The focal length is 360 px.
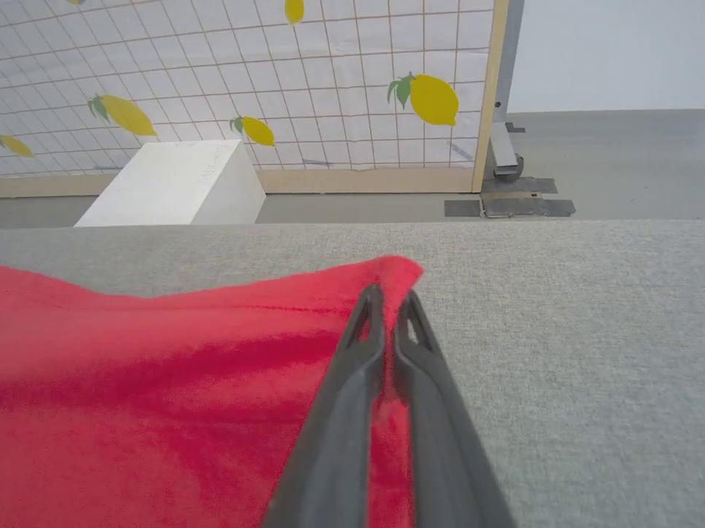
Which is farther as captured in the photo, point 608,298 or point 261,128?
point 261,128

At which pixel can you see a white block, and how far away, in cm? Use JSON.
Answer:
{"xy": [175, 188], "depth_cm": 65.6}

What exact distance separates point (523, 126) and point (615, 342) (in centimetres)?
79.3

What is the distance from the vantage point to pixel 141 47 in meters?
0.614

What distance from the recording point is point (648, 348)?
0.479 feet

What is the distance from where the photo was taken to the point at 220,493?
13.0 centimetres

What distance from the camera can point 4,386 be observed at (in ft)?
0.542

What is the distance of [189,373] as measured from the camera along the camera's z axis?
0.512 ft

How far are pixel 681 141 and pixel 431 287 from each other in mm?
973

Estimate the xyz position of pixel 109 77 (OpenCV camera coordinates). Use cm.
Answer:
(-44.0, -33.9, 66.8)

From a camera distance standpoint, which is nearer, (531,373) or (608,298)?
(531,373)

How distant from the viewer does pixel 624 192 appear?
2.331 feet

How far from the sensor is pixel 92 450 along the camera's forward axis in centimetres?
14.7

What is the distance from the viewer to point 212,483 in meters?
0.132

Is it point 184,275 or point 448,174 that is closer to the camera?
point 184,275

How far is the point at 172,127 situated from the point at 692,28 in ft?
3.259

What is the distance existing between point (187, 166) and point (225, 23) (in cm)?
25.9

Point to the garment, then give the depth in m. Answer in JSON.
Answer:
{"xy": [123, 367], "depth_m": 0.159}

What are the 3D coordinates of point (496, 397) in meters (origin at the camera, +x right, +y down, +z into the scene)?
(0.057, 0.053, 0.141)
